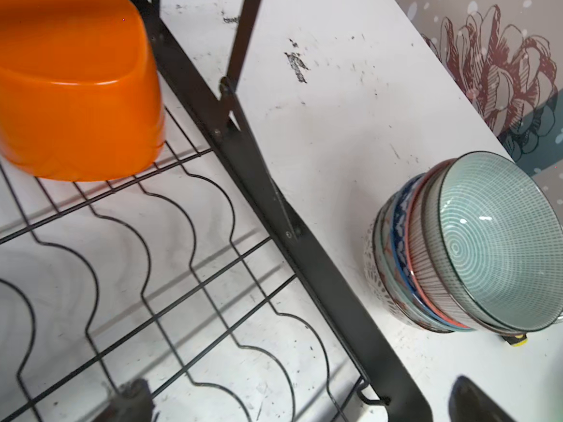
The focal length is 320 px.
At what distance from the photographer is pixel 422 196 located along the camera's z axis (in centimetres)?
21.6

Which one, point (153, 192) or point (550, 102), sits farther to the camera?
point (550, 102)

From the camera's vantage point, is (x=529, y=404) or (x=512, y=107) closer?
(x=529, y=404)

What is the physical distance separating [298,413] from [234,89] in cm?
21.4

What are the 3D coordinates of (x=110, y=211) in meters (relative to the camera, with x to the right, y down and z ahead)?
(-0.120, 0.000, 0.239)

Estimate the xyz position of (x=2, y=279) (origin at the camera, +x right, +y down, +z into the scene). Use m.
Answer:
(-0.163, 0.037, 0.201)

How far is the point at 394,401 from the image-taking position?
23.9 centimetres

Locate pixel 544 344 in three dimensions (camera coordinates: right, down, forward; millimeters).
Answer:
(301, 143, 357)

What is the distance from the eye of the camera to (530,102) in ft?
1.662

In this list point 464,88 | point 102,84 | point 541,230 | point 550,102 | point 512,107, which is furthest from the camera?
point 464,88

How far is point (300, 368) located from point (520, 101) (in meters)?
0.549

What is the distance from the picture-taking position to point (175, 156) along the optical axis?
0.890ft

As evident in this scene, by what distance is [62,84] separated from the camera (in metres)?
0.182

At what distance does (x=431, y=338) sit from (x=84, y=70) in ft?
1.118

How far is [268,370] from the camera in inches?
9.23

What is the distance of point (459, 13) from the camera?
55.0 centimetres

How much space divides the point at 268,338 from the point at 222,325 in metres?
0.035

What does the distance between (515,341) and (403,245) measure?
216 mm

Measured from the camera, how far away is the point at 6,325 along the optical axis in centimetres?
19.6

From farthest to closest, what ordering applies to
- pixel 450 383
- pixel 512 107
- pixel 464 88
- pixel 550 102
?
pixel 464 88
pixel 512 107
pixel 550 102
pixel 450 383

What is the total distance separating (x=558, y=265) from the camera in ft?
0.720

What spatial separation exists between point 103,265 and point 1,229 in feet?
0.200

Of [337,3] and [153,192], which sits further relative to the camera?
[337,3]
